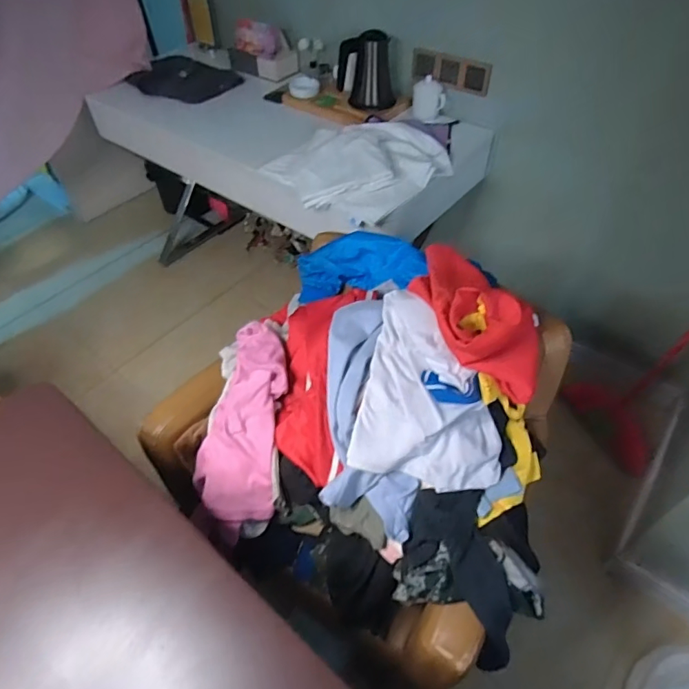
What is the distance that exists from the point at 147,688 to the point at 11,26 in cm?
208.8

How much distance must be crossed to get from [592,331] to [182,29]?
1947 millimetres

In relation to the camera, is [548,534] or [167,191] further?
[167,191]

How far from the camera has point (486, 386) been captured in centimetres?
81.6

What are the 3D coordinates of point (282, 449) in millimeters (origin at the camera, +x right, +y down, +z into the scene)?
(-113, 193, 899)

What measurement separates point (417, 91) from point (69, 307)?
63.88 inches

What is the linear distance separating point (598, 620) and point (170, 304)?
184.6 centimetres

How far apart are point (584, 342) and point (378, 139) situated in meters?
0.974

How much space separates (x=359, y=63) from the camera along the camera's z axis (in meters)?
1.485

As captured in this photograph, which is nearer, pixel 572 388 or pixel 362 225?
pixel 362 225

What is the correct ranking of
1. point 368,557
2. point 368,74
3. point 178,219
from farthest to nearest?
point 178,219 > point 368,74 > point 368,557

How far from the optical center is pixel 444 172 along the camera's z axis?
1326mm

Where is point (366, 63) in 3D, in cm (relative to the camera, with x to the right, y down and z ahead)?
(6.6, -85.0, 147.9)

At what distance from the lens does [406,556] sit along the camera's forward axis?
796 millimetres

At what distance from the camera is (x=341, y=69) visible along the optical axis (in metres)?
1.478

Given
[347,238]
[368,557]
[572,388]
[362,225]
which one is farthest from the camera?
[572,388]

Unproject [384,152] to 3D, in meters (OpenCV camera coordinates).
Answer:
(0.111, -0.530, 1.352)

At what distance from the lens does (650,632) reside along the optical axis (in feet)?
4.113

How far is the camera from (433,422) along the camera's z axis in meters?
0.805

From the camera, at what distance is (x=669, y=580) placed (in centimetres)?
122.1

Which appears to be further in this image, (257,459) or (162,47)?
(162,47)

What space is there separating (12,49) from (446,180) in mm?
1612

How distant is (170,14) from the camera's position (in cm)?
189.4
